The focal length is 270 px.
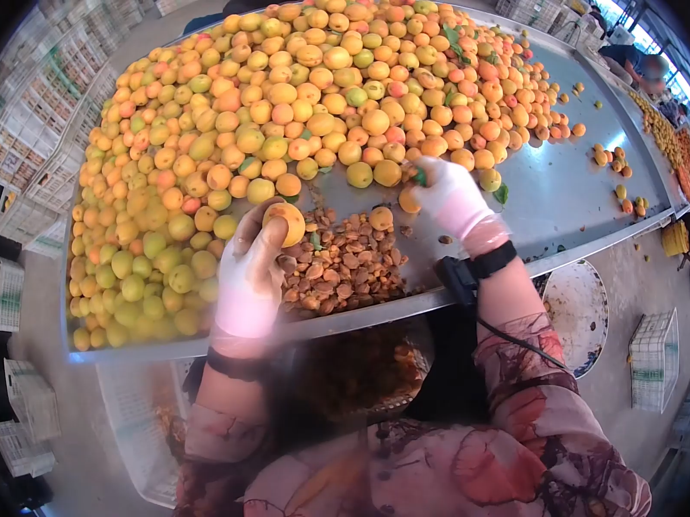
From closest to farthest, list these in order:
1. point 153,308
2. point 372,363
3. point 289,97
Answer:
point 153,308
point 289,97
point 372,363

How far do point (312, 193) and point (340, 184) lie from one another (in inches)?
2.27

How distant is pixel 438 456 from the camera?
19.3 cm

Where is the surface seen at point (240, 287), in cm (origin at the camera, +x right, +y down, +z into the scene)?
(-9.7, 2.6, 23.2)

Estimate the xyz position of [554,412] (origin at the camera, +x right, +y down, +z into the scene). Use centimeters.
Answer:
(20.5, 14.8, 16.3)

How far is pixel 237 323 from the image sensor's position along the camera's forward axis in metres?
0.235

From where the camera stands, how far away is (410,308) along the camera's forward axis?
13.76 inches

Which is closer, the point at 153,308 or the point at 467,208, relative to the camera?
the point at 467,208

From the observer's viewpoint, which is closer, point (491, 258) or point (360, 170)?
point (491, 258)

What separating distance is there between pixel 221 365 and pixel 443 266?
0.289m

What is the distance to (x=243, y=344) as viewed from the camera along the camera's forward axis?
0.241m

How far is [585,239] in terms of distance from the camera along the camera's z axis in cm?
42.5

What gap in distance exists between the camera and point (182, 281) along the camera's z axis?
328 mm

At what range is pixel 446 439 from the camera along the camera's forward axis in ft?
0.696

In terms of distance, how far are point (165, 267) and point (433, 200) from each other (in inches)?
15.64

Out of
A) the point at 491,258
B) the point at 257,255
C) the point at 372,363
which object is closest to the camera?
the point at 257,255

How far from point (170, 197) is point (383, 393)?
61.2cm

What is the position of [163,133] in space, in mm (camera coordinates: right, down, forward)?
(-371, -260, 406)

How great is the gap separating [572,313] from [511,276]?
0.608 metres

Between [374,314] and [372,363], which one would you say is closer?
[374,314]

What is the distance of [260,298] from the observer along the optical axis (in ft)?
0.795

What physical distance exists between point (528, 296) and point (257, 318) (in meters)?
0.304

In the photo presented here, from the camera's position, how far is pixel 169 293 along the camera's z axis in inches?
13.46
